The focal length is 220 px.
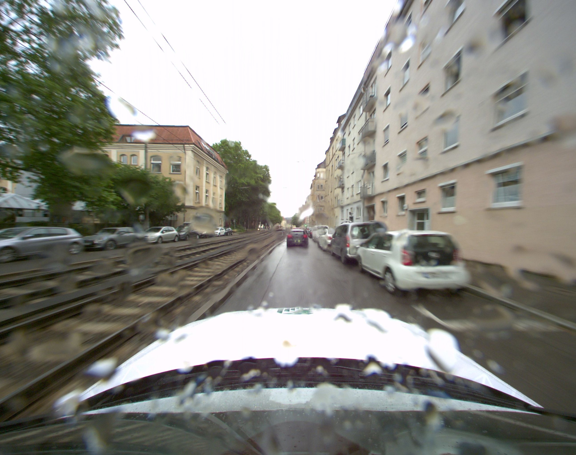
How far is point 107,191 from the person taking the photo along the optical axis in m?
17.5

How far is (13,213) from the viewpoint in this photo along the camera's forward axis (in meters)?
17.7

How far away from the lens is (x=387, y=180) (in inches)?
636

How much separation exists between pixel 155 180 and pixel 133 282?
1930 cm

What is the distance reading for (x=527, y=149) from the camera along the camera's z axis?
6.40 metres

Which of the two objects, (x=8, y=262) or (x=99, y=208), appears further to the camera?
(x=99, y=208)

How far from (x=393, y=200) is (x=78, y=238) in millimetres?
18939

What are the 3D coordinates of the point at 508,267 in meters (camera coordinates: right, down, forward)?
(6.88, 1.30, 6.84)

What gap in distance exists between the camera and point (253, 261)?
9219mm

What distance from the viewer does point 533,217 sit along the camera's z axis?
6.19 metres

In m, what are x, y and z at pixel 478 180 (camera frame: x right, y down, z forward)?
(6.95, -1.67, 8.04)

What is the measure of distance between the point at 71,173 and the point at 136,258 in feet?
35.6

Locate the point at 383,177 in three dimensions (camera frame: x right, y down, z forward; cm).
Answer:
(719, -380, 1700)

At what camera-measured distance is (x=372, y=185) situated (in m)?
19.8

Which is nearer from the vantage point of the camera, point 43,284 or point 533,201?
point 43,284

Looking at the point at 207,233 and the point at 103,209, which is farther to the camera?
the point at 207,233

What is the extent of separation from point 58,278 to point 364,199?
20903 millimetres

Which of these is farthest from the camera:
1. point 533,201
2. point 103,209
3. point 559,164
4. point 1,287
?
point 103,209

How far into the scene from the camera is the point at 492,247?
7.45 meters

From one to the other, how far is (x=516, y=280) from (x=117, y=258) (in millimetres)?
13765

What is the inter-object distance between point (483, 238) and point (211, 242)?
61.4 feet

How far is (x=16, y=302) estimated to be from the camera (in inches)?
164

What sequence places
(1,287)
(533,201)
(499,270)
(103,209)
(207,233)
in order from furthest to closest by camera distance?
(207,233) → (103,209) → (499,270) → (533,201) → (1,287)
